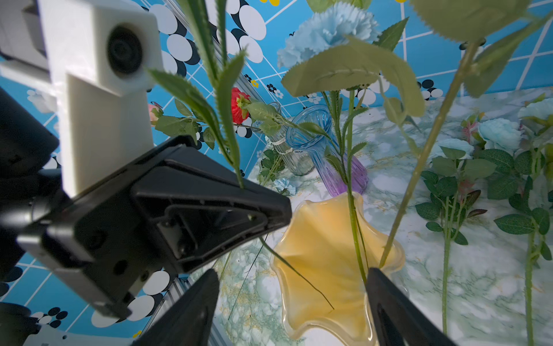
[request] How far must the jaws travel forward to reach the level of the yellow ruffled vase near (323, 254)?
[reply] The remaining forward travel before the fingers are even with the yellow ruffled vase near (323, 254) is 5.1 inches.
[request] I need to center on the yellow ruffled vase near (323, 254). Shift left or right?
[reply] The side of the gripper that the yellow ruffled vase near (323, 254) is on is the right.
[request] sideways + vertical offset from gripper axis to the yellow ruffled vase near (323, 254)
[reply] The sideways and vertical offset from the gripper's axis to the yellow ruffled vase near (323, 254) is 1.9 inches right and 5.1 inches down.
